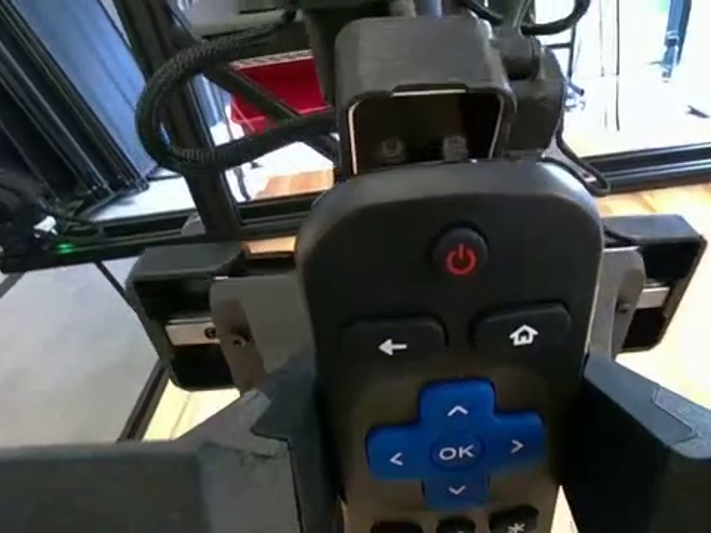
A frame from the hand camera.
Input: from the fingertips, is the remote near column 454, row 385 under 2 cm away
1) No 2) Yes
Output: 1)
